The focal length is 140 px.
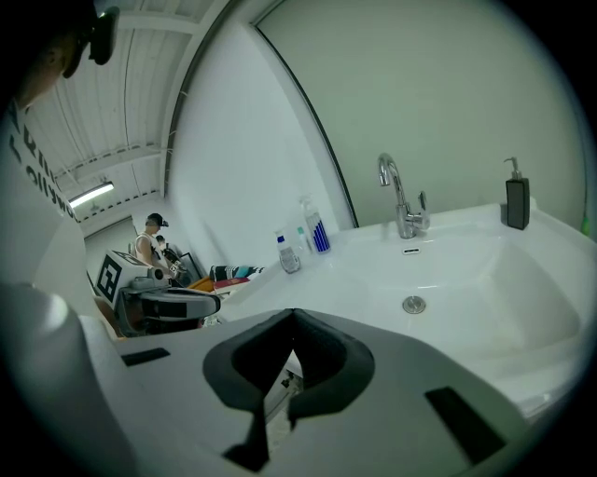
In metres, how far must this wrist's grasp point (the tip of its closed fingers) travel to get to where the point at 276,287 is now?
0.343

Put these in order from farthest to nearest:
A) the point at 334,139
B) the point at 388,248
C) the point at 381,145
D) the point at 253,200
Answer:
1. the point at 253,200
2. the point at 334,139
3. the point at 381,145
4. the point at 388,248

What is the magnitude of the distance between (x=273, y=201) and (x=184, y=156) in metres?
1.568

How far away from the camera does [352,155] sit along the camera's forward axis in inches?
23.18

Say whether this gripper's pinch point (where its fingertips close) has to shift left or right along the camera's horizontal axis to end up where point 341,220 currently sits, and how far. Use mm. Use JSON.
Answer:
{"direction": "right", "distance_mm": 217}

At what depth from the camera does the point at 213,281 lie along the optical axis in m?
1.937

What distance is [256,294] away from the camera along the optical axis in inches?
16.31

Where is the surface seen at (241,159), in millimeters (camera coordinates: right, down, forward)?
(-341, -503, 771)

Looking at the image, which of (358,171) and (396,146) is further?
(358,171)

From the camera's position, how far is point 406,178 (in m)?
0.497

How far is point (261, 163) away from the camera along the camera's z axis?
27.36 inches

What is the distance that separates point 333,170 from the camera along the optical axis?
645 millimetres

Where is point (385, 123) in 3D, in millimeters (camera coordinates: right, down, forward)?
(387, -508, 442)

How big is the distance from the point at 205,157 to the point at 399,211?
4.694 feet

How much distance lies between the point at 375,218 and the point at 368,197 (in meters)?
0.109

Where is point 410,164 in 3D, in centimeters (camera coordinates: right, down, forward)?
(49.2, -32.8, 46.1)

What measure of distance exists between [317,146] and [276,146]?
0.642 ft

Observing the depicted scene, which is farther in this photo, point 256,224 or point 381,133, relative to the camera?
point 256,224

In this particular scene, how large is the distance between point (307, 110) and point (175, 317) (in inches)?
35.50

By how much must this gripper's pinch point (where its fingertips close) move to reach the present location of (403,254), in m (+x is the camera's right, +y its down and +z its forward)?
(0.317, -0.012, 0.242)

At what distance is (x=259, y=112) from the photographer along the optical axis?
563mm

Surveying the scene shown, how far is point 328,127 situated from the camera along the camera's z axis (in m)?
0.584

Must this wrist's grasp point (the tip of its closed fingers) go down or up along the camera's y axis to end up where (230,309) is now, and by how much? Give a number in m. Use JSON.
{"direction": "down", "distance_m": 0.152}

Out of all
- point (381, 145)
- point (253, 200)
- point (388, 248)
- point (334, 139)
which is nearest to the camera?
point (388, 248)

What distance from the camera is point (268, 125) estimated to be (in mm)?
574

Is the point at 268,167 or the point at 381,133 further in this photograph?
the point at 268,167

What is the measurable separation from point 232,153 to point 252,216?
0.449 m
